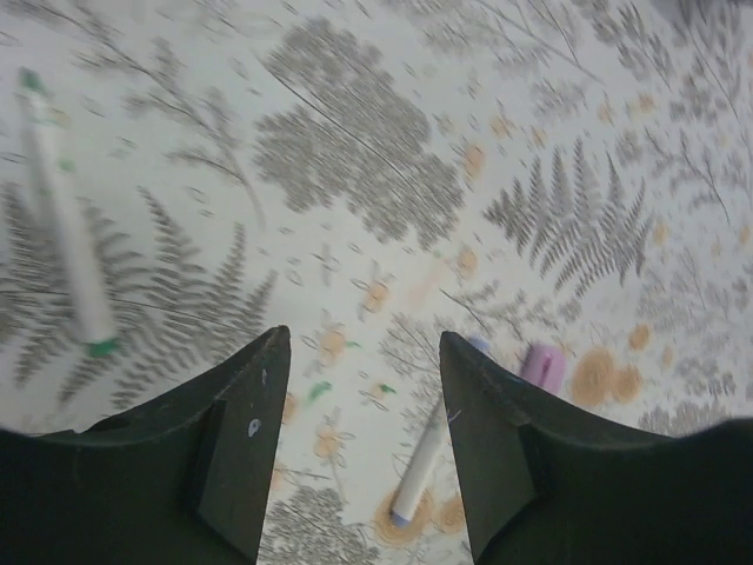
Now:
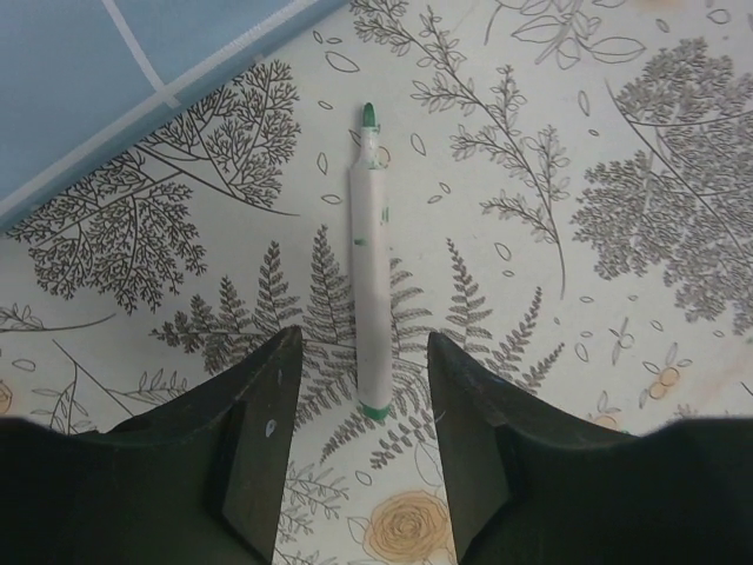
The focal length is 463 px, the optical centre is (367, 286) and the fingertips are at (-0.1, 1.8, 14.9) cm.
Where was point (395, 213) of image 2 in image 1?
[84, 167]
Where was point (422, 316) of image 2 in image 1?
[132, 258]
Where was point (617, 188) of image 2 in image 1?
[287, 136]
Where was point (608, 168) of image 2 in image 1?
[275, 120]
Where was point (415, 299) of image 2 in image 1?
[122, 243]
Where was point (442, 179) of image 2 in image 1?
[123, 135]
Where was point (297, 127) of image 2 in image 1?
out of view
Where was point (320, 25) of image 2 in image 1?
out of view
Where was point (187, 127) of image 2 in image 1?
out of view
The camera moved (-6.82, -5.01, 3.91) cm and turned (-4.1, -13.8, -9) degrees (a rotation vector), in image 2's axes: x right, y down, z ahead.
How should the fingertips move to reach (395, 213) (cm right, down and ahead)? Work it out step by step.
Same point in image 1: (84, 167)
Lens distortion: small
Corrected for the turn = (84, 167) rotated by (4.1, 13.8, 9) degrees = (237, 114)
Shift in x = 237 - 395 = -158 px
Pixels from centre = 237 - 367 = -130 px
Depth = (focal length · move right - pixels from centre · move ahead) / shift = (463 · (-6.82) - (-130) · 3.91) / (-158) = (-3157.66 - (-508.3)) / (-158) = -2649.36 / (-158) = 16.8 cm
Right of the camera = (x - centre x) · depth / focal length = (395 - 367) · 16.8 / 463 = 1.0 cm
Down from the camera = (y - centre y) · depth / focal length = (213 - 286) · 16.8 / 463 = -2.6 cm
From the fingertips = (right, down, depth) - fingertips = (1.0, -2.6, 16.8) - (-0.1, 1.8, 14.9) = (1.1, -4.4, 1.9) cm
Would the fingertips close on that exact spot? no
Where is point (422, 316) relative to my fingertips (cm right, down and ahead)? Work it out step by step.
Same point in image 1: (132, 258)
Lens distortion: small
Corrected for the turn = (132, 258) rotated by (4.1, 13.8, 9) degrees = (266, 203)
Shift in x = 266 - 422 = -156 px
Pixels from centre = 266 - 367 = -101 px
Depth = (focal length · move right - pixels from centre · move ahead) / shift = (463 · (-6.82) - (-101) · 3.91) / (-156) = (-3157.66 - (-394.91)) / (-156) = -2762.75 / (-156) = 17.7 cm
Right of the camera = (x - centre x) · depth / focal length = (422 - 367) · 17.7 / 463 = 2.1 cm
Down from the camera = (y - centre y) · depth / focal length = (316 - 286) · 17.7 / 463 = 1.1 cm
From the fingertips = (right, down, depth) - fingertips = (2.1, 1.1, 17.7) - (-0.1, 1.8, 14.9) = (2.2, -0.7, 2.8) cm
Would the fingertips close on that exact spot? no
